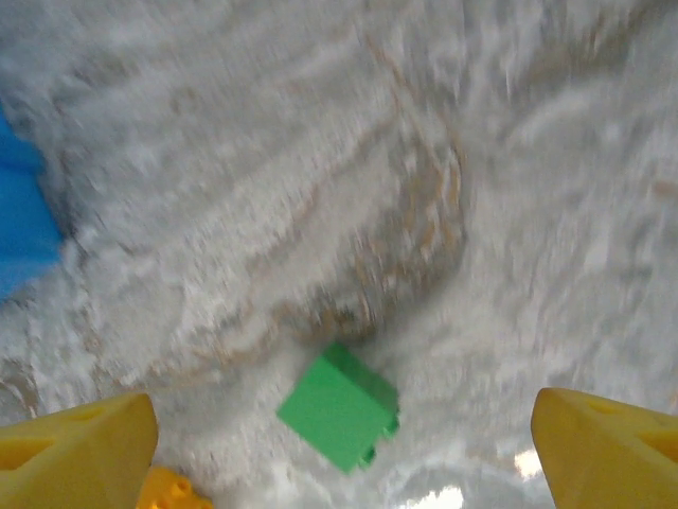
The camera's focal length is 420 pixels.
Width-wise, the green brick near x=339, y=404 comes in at 1.5 inches.
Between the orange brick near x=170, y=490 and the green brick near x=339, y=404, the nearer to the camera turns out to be the green brick.
